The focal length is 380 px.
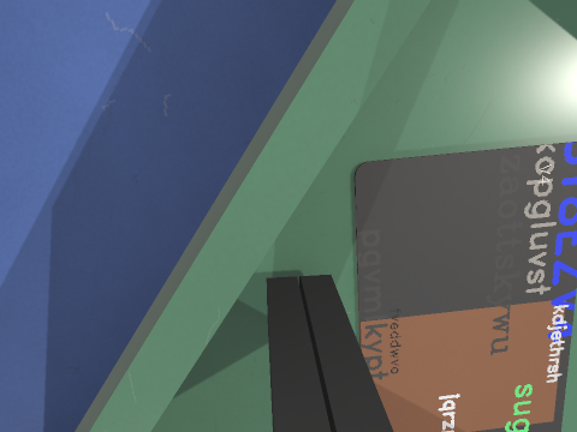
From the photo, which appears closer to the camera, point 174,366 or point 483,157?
point 174,366

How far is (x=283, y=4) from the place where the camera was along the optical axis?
80 mm

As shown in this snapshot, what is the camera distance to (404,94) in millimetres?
84

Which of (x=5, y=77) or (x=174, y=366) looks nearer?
(x=174, y=366)

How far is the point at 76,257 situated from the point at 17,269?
0.014m

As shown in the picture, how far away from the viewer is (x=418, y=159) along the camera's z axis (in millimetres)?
87

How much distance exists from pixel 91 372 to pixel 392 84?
9.8cm

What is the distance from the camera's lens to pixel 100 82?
78mm

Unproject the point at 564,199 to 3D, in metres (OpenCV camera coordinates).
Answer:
(0.063, -0.004, 0.094)

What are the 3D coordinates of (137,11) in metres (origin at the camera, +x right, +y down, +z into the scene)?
(-0.031, -0.042, 0.076)

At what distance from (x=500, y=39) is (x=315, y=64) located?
5.8 cm

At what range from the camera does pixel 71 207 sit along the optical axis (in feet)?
0.271

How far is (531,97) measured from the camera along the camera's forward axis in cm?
8.8

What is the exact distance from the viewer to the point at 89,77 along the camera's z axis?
0.077 meters

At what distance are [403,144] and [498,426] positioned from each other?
0.080 m

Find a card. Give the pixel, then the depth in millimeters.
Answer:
(471, 285), 96 millimeters

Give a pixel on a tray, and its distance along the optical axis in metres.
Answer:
(411, 112), 0.085 metres

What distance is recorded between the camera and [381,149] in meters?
0.086
